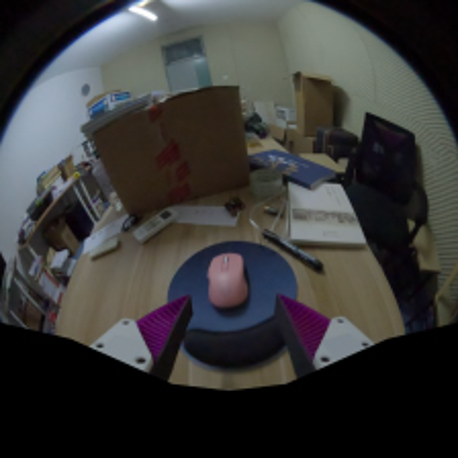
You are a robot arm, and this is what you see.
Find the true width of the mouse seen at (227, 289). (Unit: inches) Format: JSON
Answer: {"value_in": 2.1}
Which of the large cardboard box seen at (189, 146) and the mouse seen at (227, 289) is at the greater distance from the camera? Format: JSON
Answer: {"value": "large cardboard box"}
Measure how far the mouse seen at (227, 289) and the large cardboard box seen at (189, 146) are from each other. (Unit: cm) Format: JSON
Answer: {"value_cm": 36.5}
